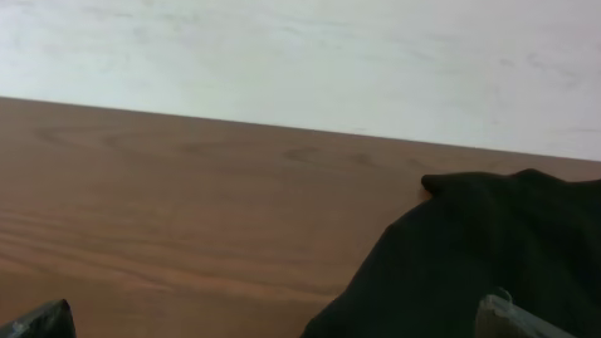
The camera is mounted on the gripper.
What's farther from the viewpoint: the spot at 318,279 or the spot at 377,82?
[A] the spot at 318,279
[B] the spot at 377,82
B
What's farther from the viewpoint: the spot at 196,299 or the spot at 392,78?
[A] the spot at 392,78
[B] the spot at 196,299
A
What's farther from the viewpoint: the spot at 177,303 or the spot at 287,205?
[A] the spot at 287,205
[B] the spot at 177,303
A
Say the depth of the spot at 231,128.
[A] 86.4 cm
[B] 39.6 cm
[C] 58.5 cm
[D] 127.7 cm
C
